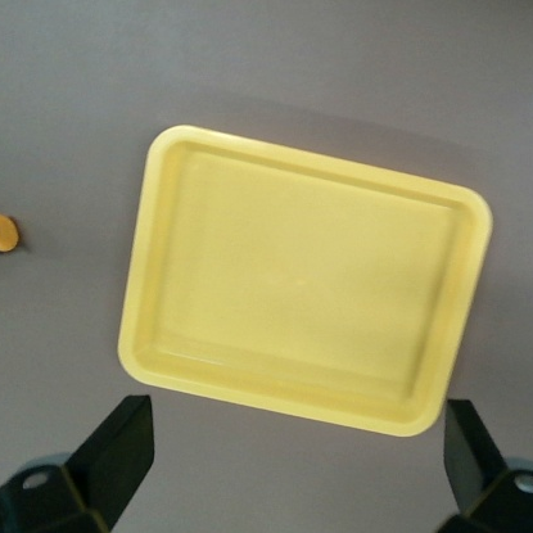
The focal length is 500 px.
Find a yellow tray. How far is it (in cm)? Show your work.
Pixel: (301, 280)
Opposite edges: (134, 247), (466, 319)
Size in the image = sqrt((466 - 134)^2 + (319 - 247)^2) = 340 px
Actual size ≈ 33.2 cm
Distance from the camera = focal length * actual size / size in the image = 500 * 33.2 / 340 = 48.8 cm
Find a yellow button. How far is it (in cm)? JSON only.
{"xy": [1, 235], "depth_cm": 48.6}
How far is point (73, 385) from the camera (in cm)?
53.6
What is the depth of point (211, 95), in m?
0.485
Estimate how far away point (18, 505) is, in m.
0.098
